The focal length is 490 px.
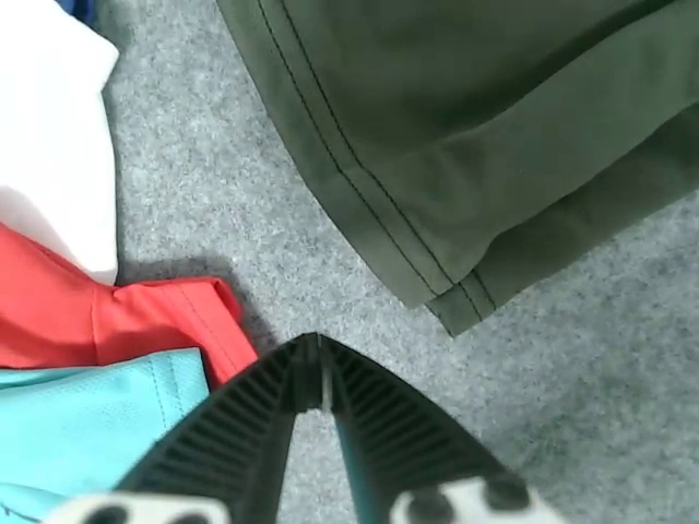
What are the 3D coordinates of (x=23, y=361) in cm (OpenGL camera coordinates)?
(-10.8, -3.3, -16.4)

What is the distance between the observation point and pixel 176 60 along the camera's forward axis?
0.168 meters

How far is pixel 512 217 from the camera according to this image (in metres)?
0.178

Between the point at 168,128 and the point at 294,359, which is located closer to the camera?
the point at 294,359

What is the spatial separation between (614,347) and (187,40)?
0.193 m

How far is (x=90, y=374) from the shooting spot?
0.562 feet

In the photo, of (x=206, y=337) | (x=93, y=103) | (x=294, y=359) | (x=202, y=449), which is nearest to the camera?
(x=202, y=449)

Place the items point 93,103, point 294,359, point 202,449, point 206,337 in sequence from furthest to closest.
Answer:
point 206,337, point 93,103, point 294,359, point 202,449

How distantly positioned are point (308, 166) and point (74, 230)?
3.28 inches

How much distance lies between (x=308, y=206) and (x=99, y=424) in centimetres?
10.6

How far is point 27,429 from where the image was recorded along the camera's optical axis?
0.542 feet

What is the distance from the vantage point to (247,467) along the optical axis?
0.279 ft

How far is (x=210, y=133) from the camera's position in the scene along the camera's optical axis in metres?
0.174

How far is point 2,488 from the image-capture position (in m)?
0.174

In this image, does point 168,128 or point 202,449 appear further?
point 168,128

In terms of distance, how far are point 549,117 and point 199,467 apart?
0.501 ft

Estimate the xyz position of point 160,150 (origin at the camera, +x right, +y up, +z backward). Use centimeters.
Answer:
(-6.7, 4.0, -17.6)

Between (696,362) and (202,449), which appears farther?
(696,362)

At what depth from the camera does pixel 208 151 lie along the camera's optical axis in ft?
0.578

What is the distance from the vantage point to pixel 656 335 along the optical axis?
0.191m

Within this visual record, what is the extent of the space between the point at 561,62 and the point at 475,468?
0.455ft

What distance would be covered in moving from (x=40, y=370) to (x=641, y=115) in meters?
0.220

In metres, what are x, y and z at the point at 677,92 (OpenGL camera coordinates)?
(0.110, 0.057, -0.165)
